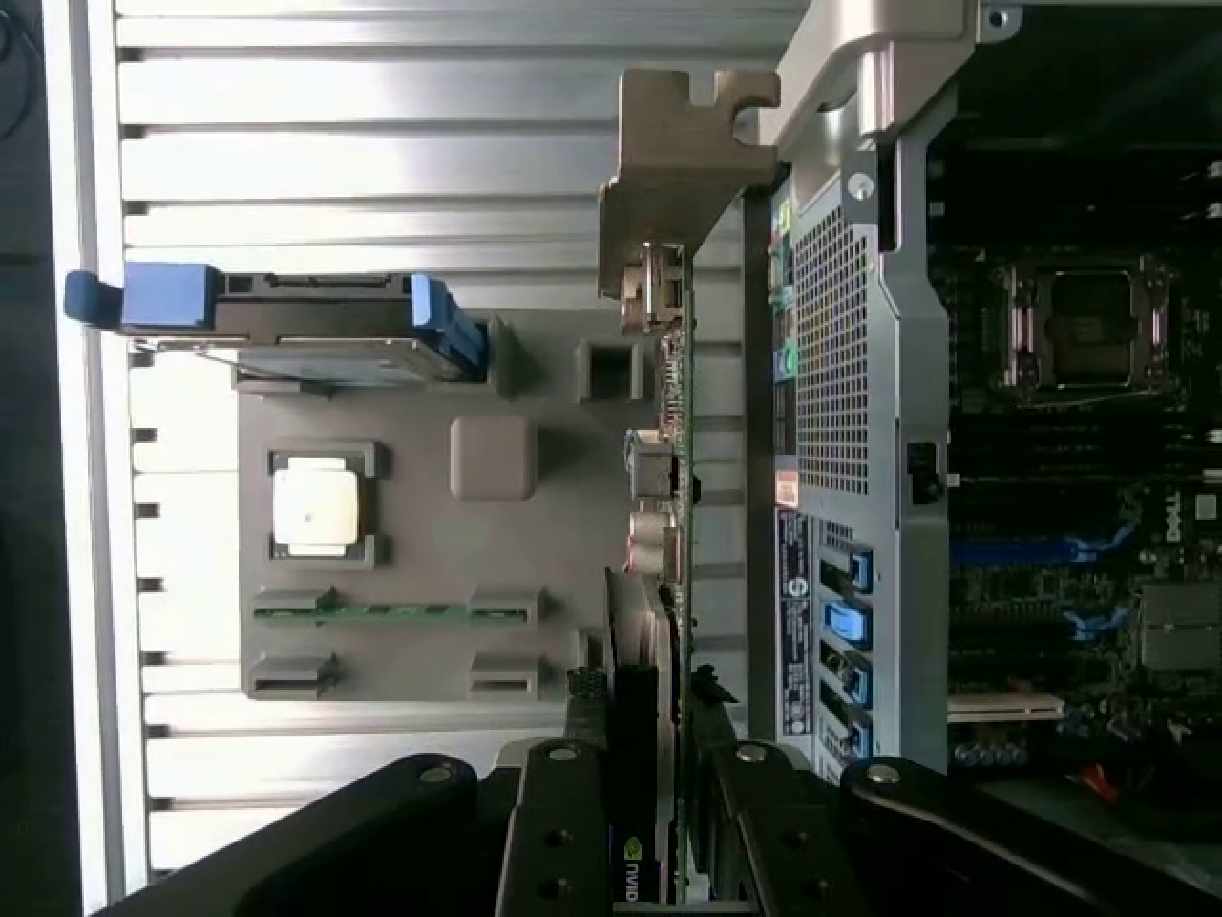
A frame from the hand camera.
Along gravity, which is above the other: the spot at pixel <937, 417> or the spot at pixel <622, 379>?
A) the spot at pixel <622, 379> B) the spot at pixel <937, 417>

B) the spot at pixel <937, 417>

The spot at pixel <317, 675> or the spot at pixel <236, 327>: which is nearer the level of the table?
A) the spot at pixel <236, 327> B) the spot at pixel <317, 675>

B) the spot at pixel <317, 675>

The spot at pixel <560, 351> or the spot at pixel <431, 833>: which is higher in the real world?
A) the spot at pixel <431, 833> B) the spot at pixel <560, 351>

A) the spot at pixel <431, 833>

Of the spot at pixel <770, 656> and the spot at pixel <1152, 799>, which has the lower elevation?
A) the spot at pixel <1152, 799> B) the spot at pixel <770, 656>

B) the spot at pixel <770, 656>

